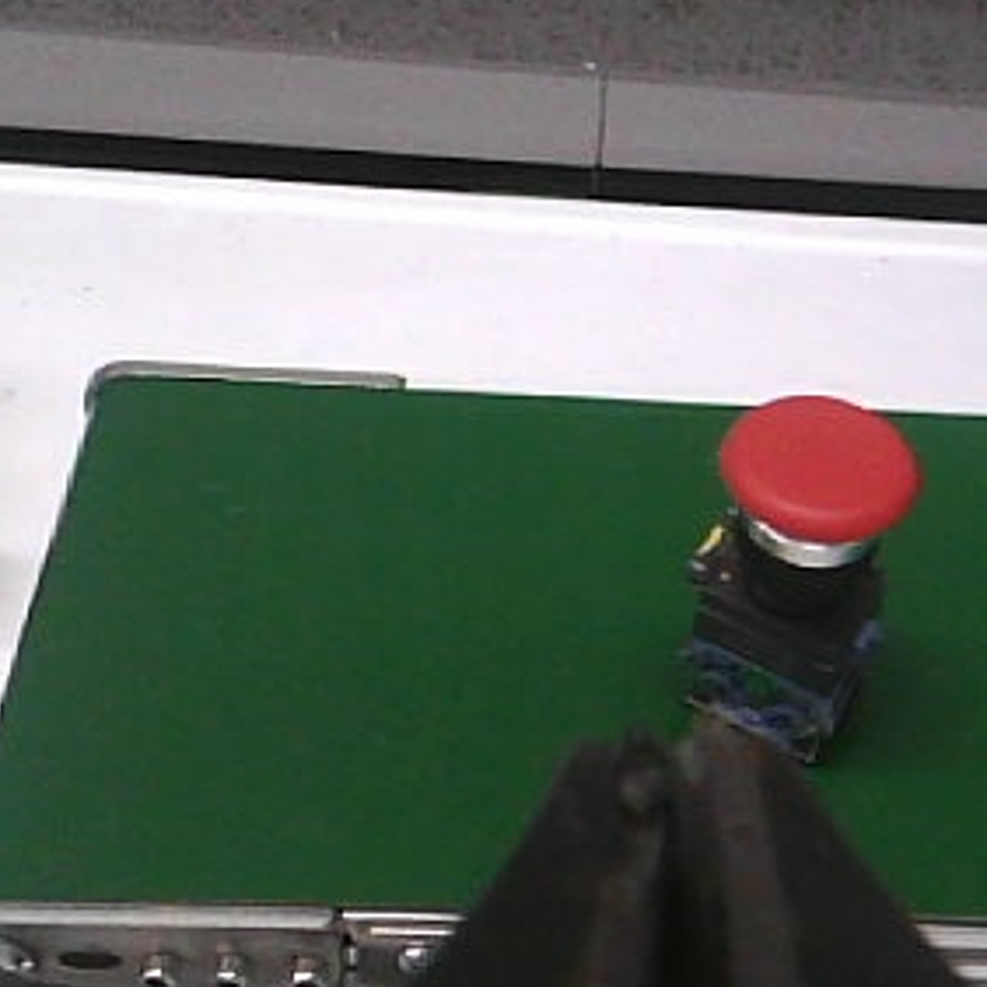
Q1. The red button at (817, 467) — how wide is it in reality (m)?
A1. 0.04

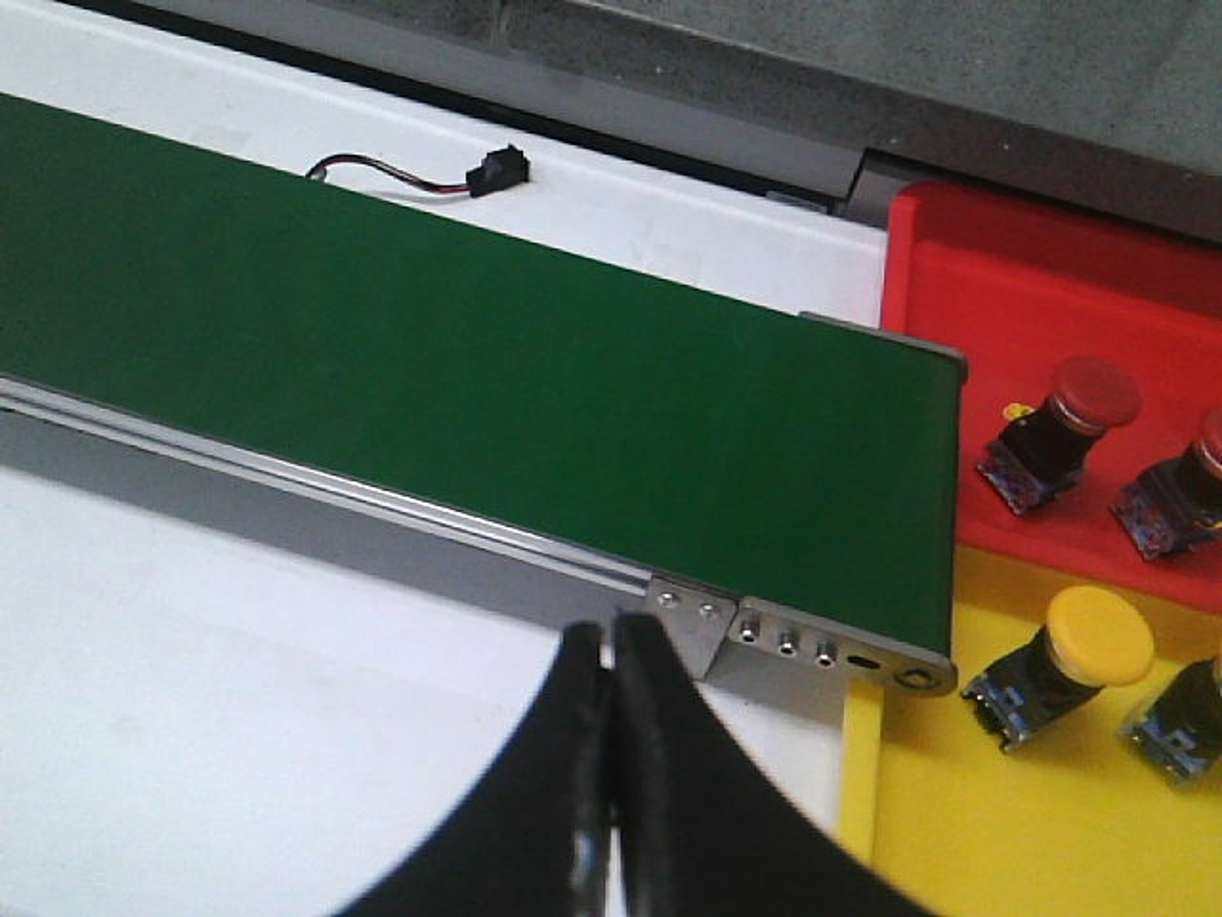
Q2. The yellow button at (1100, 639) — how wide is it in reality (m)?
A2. 0.04

